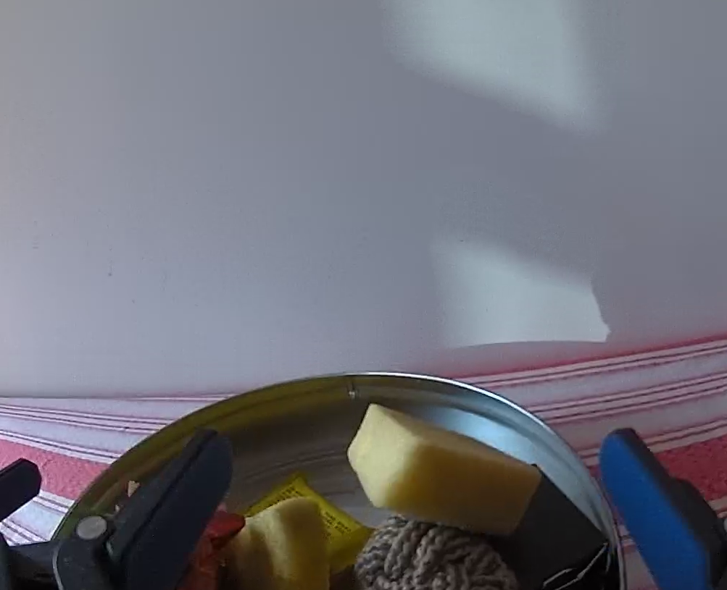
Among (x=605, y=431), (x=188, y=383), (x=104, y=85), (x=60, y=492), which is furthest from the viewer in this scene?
(x=188, y=383)

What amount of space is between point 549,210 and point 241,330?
0.827 feet

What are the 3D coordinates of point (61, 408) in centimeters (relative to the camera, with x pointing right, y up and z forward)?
(-33.7, -12.0, 39.6)

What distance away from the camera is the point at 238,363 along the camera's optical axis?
0.367 meters

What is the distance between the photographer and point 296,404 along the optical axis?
24.8 cm

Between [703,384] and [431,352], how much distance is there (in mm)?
206

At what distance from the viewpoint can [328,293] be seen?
330 millimetres

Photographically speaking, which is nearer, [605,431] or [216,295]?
[605,431]

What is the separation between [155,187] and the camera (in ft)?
1.045

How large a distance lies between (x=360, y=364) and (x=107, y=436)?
0.775 feet

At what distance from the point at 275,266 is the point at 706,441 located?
313 mm

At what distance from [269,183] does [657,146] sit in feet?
0.905

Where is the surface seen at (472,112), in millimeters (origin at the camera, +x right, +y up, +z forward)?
(68, 119, 265)

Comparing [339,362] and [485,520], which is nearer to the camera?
[485,520]

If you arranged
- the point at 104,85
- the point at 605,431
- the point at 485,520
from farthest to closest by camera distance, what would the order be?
1. the point at 104,85
2. the point at 605,431
3. the point at 485,520

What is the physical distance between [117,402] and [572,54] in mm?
489

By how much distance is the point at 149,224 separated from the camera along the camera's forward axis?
0.332 meters

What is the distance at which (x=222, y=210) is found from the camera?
317 millimetres

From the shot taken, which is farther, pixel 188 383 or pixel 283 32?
pixel 188 383

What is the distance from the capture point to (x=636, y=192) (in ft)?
0.865

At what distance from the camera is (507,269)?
30.1cm

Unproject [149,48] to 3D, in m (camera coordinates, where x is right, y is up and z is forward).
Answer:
(-0.170, 0.189, 0.277)

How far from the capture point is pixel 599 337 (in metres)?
0.309
